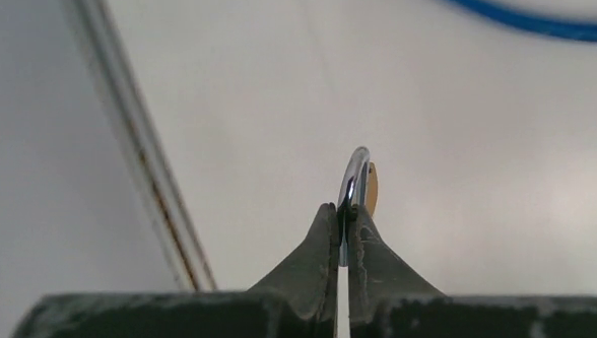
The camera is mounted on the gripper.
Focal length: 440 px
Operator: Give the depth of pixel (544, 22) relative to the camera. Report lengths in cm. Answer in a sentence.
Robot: The estimated depth of pixel (544, 22) from the camera is 24.6 centimetres.
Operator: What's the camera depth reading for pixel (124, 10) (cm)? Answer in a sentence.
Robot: From the lens, pixel (124, 10) is about 32.0 centimetres away.
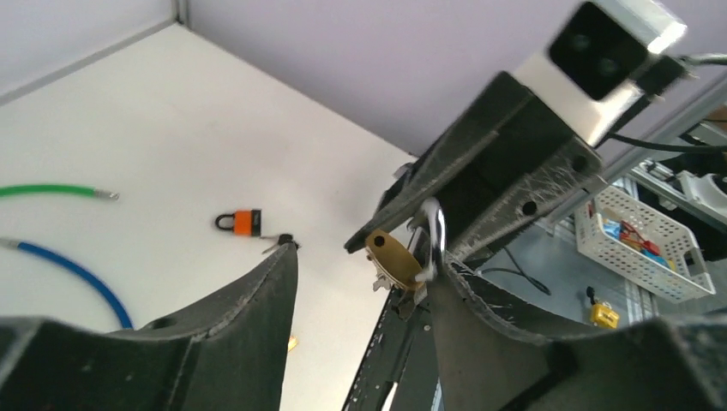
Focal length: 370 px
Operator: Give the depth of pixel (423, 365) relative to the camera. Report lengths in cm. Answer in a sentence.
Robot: The estimated depth of pixel (423, 365) from the camera is 57.5 centimetres.
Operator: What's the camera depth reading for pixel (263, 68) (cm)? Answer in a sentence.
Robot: From the lens, pixel (263, 68) is about 91.9 centimetres away.
